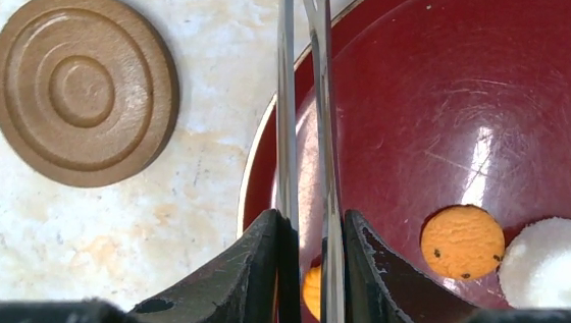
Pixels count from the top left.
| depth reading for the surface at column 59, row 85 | 10.3 inches |
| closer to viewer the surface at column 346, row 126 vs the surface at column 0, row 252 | the surface at column 346, row 126 |
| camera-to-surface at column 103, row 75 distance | 10.0 inches |
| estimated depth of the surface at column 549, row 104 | 8.4 inches |
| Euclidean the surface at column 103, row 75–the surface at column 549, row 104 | 9.4 inches |
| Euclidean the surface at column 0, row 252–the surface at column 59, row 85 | 4.7 inches |
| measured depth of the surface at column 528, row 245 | 8.4 inches |
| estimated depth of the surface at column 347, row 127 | 9.3 inches |
